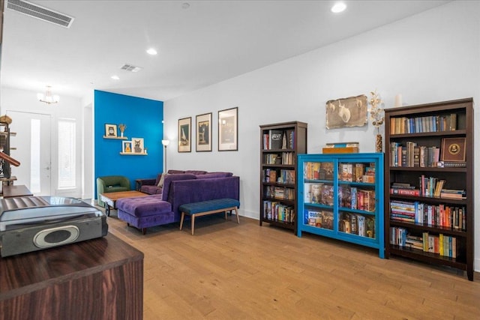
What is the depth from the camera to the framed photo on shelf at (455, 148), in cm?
262.1
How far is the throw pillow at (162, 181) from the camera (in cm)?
620.3
